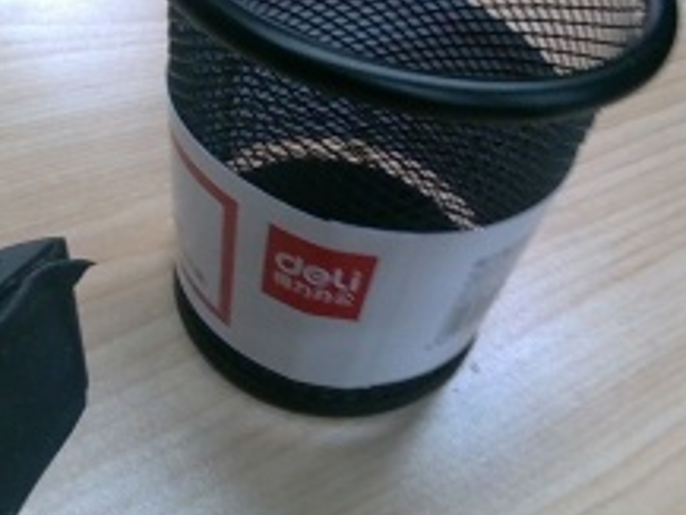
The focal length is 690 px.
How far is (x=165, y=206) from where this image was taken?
0.197 m

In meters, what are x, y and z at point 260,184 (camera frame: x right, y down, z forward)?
(-0.014, -0.012, 0.114)

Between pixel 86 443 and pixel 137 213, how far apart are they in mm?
69

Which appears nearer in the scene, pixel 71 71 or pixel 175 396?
pixel 175 396

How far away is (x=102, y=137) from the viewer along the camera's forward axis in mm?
211

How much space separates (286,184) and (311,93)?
0.78 inches

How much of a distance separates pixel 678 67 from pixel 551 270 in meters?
0.142

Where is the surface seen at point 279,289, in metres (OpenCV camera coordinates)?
(-0.012, 0.006, 0.131)

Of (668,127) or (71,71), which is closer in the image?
(71,71)

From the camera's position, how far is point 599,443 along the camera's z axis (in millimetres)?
171

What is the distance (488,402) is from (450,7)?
9.6 cm

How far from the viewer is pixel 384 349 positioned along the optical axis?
0.142m

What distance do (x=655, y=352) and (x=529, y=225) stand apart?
92 millimetres

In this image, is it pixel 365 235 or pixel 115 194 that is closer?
pixel 365 235

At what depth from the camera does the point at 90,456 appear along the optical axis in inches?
5.89

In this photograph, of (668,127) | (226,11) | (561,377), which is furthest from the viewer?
(668,127)

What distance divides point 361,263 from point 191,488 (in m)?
0.068

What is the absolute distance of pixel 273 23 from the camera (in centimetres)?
9.3

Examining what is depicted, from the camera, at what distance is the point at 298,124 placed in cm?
10.3

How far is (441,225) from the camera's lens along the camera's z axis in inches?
4.54

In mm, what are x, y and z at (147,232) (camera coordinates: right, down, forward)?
(-54, -7, 191)

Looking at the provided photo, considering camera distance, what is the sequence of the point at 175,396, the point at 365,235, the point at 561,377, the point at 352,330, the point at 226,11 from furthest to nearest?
1. the point at 561,377
2. the point at 175,396
3. the point at 352,330
4. the point at 365,235
5. the point at 226,11

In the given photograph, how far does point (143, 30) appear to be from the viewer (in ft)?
0.809
